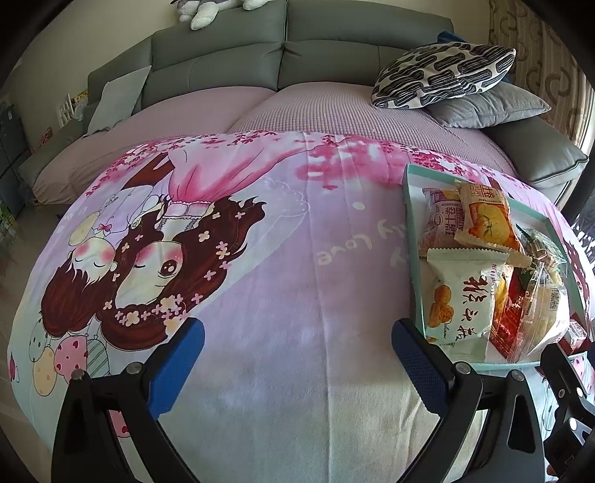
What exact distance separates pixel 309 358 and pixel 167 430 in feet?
0.41

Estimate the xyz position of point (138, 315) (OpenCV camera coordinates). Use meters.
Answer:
(-0.145, 0.054, 0.168)

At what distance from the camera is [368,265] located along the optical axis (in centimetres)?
19.2

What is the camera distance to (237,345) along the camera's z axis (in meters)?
0.15

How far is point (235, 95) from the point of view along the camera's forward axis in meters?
0.65

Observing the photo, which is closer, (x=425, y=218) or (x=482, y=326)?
(x=482, y=326)

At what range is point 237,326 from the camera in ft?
0.54

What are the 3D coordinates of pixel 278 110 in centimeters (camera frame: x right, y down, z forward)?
(-4.1, -33.2, 44.4)

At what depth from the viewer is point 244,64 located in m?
0.69

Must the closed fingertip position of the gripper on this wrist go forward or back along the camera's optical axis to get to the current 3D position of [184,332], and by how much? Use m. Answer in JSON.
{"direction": "back", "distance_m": 0.039}

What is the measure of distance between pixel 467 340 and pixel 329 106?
513 millimetres

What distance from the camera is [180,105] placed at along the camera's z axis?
627mm

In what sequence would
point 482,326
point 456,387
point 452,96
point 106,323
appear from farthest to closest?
point 452,96 → point 106,323 → point 482,326 → point 456,387

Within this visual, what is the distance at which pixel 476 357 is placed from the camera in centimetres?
12.1

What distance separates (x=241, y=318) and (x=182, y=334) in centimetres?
8.0

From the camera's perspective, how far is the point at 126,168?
32.2cm

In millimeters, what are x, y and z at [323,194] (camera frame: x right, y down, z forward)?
(31, -70, 253)

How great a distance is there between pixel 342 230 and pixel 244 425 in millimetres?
188

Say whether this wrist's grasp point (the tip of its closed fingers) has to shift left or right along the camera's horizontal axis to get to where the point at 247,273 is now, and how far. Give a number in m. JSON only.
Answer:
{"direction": "left", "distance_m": 0.042}

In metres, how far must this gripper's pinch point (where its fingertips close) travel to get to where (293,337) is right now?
0.04

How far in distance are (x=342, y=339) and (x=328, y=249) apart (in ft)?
0.27

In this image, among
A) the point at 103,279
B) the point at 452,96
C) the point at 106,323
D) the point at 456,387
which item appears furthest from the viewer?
the point at 452,96

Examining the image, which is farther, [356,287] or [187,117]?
[187,117]

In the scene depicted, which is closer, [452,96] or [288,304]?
[288,304]

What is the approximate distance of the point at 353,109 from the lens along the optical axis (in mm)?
422

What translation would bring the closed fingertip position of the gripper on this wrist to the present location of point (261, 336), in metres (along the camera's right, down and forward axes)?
(-0.025, 0.025, 0.029)

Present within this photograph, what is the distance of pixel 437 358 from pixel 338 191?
21.9 centimetres
